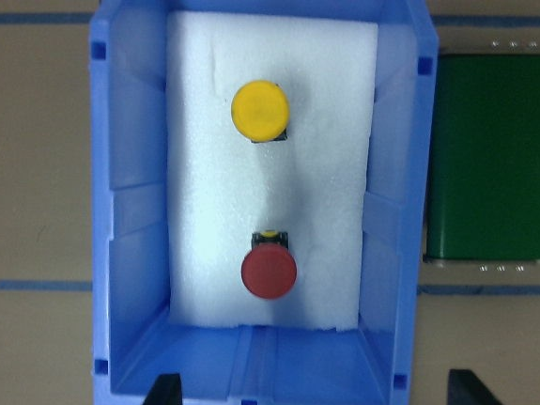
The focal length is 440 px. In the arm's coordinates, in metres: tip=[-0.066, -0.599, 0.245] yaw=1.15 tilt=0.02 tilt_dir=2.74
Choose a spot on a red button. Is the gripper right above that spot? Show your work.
Red button: pixel (268, 267)
Spot straight below the gripper: (294, 270)
Offset right in the picture ~ -0.019 m
Offset up in the picture ~ 0.019 m
Picture right, in the arm's axes = (cos(yaw), sin(yaw)) = (cos(1.15), sin(1.15)) = (0.408, 0.913)
Picture up, in the arm's axes = (-sin(yaw), cos(yaw)) = (-0.913, 0.408)
Move = offset right * picture right + offset up * picture up = -0.019 * (0.408, 0.913) + 0.019 * (-0.913, 0.408) = (-0.025, -0.010) m
Goal = tip + move = (-0.066, -0.599) + (-0.025, -0.010) = (-0.091, -0.609) m
Length of the move = sqrt((-0.025)**2 + (-0.010)**2) = 0.027 m
Lined up (within 0.02 m)? 0.027 >= 0.02, so no
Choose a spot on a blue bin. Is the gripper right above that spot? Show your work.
Blue bin: pixel (259, 371)
Spot straight below the gripper: (294, 270)
Offset right in the picture ~ -0.028 m
Offset up in the picture ~ -0.060 m
Picture right, in the arm's axes = (cos(yaw), sin(yaw)) = (cos(1.15), sin(1.15)) = (0.408, 0.913)
Picture up, in the arm's axes = (-sin(yaw), cos(yaw)) = (-0.913, 0.408)
Move = offset right * picture right + offset up * picture up = -0.028 * (0.408, 0.913) + (-0.060) * (-0.913, 0.408) = (0.043, -0.050) m
Goal = tip + move = (-0.066, -0.599) + (0.043, -0.050) = (-0.023, -0.649) m
Length of the move = sqrt(0.043**2 + (-0.050)**2) = 0.066 m
Lined up (within 0.02 m)? 0.066 >= 0.02, so no
